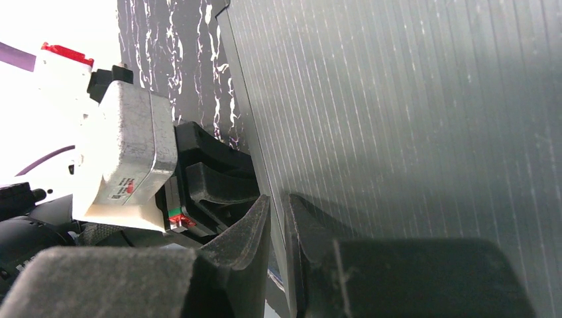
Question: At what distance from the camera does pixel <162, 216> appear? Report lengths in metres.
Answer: 0.16m

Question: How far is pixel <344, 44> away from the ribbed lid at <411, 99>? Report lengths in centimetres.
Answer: 3cm

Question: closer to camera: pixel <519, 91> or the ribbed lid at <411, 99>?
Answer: Pixel <519, 91>

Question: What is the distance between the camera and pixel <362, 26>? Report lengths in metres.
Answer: 0.10m

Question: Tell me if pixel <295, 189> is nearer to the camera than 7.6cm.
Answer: No

